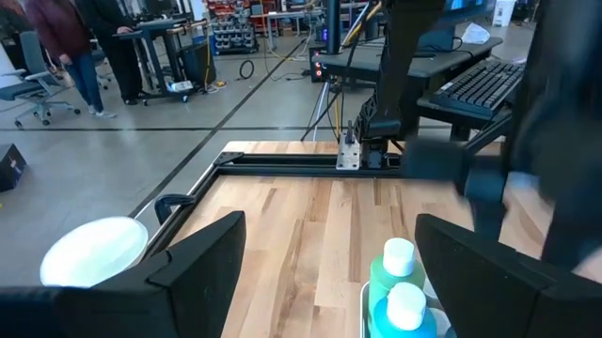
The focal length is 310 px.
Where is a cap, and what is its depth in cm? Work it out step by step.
Pixel: (398, 257)
Edges: (398, 238), (398, 276)
Apparent size = 276 - 238 = 38 px
Actual size ≈ 3.3 cm
Distance = focal length · actual size / apparent size = 310 · 3.3 / 38 = 26.9 cm
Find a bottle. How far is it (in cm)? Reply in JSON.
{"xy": [404, 319], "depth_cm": 22.2}
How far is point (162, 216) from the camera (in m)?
0.605
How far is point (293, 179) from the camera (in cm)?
68.6
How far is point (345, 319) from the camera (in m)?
0.392
